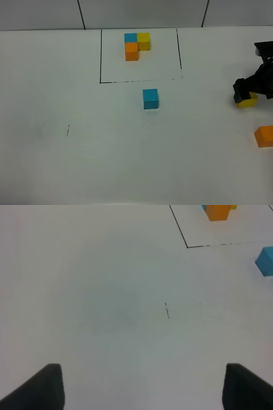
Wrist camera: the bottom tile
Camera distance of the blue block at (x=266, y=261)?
480 millimeters
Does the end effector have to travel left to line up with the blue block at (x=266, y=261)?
no
